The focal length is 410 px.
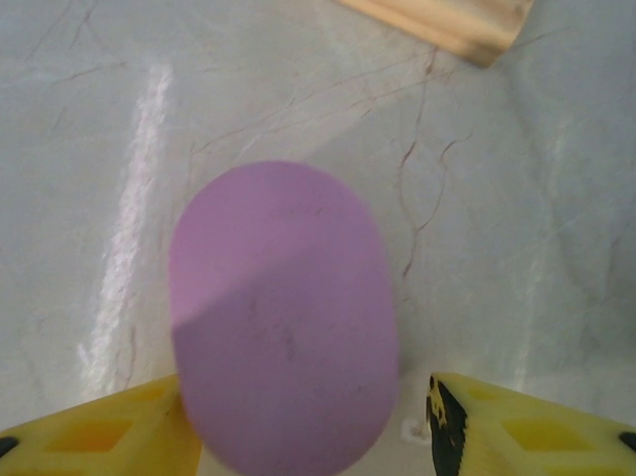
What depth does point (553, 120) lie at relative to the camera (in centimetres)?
10.3

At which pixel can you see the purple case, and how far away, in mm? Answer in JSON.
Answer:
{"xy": [285, 314], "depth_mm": 71}

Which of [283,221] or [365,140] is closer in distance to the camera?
[283,221]

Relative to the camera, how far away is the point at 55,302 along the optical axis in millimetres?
95

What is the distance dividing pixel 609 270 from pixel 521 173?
3.2 centimetres

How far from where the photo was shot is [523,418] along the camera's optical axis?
0.231 ft

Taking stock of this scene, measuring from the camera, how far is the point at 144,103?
98mm

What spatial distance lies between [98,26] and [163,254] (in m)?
0.06

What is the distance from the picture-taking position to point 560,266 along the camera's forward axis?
101 mm

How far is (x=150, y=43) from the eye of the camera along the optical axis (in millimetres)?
99

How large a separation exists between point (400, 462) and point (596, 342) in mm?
56

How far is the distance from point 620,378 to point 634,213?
0.135 feet

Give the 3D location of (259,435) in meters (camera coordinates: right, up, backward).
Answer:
(-0.010, -0.034, -0.069)

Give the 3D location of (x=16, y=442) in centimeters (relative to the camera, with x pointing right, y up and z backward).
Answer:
(-4.7, -3.2, -6.3)

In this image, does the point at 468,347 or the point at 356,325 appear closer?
the point at 356,325

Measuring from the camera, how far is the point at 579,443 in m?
0.07

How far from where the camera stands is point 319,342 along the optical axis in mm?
70
